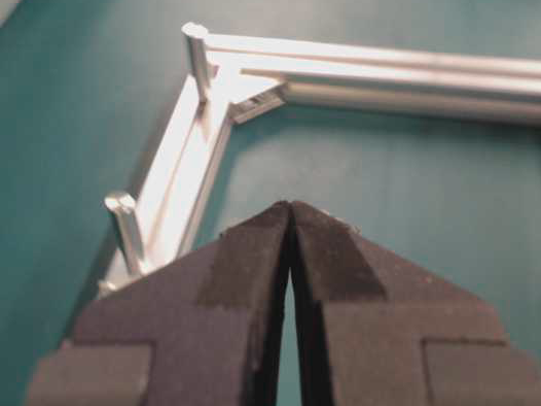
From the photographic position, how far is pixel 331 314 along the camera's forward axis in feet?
0.27

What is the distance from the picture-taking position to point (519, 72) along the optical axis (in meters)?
0.42

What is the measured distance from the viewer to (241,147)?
0.43m

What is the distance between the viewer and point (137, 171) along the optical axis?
1.401 feet

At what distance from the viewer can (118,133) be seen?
45.1 centimetres

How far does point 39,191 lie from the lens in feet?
1.38

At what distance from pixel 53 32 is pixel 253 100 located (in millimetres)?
202

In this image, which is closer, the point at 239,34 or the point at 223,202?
the point at 223,202

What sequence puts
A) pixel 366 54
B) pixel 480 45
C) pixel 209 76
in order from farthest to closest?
pixel 480 45
pixel 366 54
pixel 209 76

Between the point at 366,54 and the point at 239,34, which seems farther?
the point at 239,34

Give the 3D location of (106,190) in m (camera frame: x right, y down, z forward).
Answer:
(-0.105, -0.008, 0.418)

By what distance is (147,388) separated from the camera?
0.229 ft

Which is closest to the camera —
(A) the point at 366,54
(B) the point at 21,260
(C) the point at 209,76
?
(B) the point at 21,260

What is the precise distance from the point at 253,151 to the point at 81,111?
5.24 inches

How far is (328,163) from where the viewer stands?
1.382 feet

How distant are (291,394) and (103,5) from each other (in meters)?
0.38

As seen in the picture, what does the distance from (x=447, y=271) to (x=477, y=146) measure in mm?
102

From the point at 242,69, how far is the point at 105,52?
131 mm

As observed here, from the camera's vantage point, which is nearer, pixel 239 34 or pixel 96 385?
pixel 96 385

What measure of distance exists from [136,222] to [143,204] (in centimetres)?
6.4

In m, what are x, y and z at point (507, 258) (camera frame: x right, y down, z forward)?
(0.133, 0.031, 0.367)

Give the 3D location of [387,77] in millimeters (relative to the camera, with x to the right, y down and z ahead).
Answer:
(77, -83, 432)

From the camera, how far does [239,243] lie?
112mm
